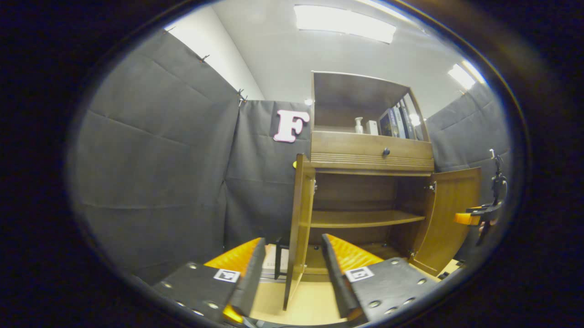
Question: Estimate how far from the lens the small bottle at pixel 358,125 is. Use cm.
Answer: Around 79.3 cm

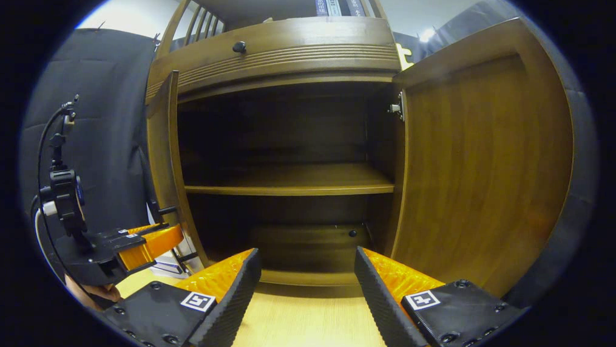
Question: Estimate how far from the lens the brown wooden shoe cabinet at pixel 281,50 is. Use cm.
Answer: Around 27.8 cm

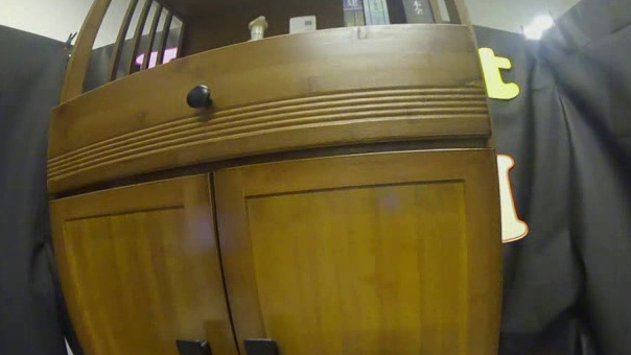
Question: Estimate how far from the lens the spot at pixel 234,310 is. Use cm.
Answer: Around 31.5 cm

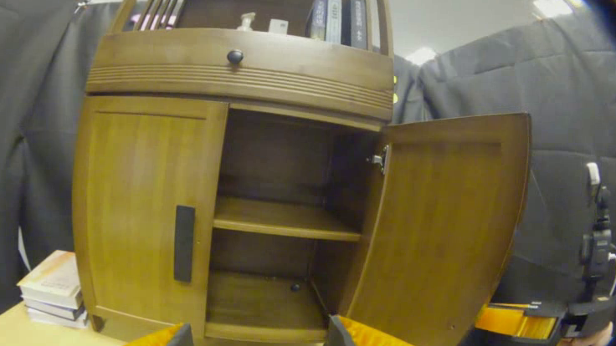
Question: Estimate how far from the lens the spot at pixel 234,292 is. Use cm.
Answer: Around 67.6 cm

